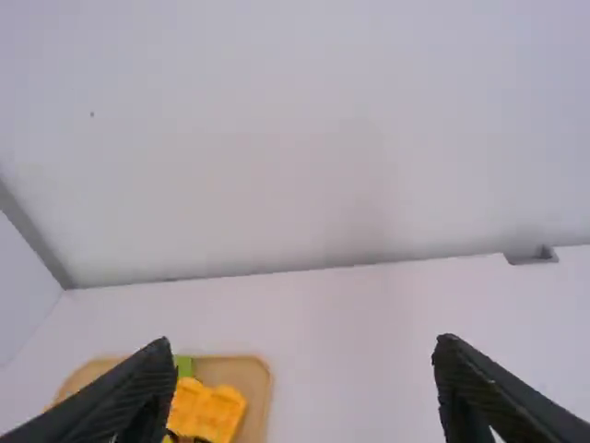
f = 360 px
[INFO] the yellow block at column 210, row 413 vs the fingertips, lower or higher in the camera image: lower
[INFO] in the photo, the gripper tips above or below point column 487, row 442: above
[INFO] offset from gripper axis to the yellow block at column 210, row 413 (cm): left by 10, down by 27
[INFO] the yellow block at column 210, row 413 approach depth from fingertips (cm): 18
